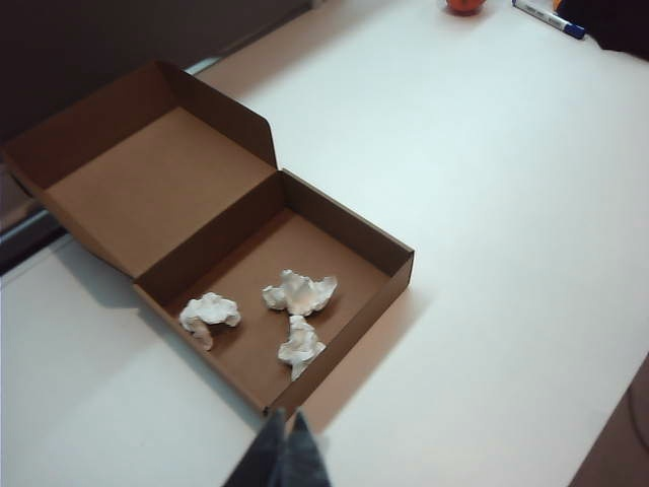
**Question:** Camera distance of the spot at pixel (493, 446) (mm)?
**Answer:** Maybe 398 mm.

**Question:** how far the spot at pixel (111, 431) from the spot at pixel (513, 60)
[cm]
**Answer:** Roughly 72.8 cm.

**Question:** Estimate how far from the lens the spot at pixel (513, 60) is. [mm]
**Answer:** The depth is 719 mm.

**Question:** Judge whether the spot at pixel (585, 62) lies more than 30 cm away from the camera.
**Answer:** yep

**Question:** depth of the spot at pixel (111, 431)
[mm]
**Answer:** The spot at pixel (111, 431) sits about 419 mm away.

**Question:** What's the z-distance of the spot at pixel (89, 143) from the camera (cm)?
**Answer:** The camera is 53.7 cm from the spot at pixel (89, 143).

